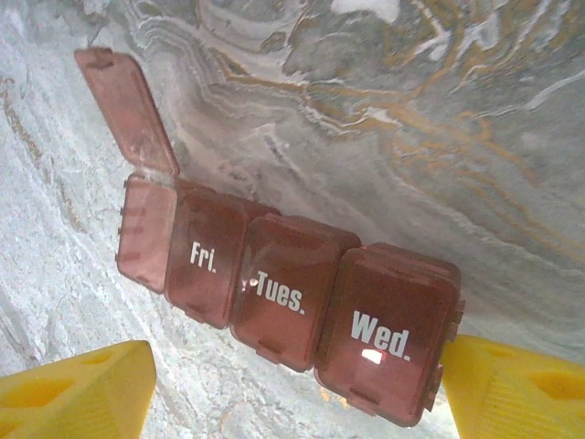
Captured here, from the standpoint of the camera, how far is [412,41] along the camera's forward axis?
10.0 centimetres

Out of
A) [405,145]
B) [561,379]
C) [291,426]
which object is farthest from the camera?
[291,426]

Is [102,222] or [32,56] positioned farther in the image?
[32,56]

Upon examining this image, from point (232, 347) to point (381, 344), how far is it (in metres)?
0.071

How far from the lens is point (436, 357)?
0.080 metres

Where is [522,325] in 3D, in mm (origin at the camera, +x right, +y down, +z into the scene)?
(59, 27, 91)

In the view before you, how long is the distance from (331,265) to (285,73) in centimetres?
6.8

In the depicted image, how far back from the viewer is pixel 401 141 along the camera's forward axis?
0.337 feet

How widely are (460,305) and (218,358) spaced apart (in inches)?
3.69

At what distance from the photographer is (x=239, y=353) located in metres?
0.135

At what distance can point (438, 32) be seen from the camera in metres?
0.096

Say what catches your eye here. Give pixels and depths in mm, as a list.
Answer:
- container strip [292, 293]: 95 mm

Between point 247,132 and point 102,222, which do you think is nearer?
point 247,132

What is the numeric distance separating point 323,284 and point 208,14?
0.361ft

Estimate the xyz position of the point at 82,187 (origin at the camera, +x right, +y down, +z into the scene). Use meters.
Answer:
(-0.105, -0.016, 0.176)

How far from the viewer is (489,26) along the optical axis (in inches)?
3.57

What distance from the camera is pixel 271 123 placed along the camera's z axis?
12.3 cm

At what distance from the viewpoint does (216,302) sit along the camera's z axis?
10.9 centimetres
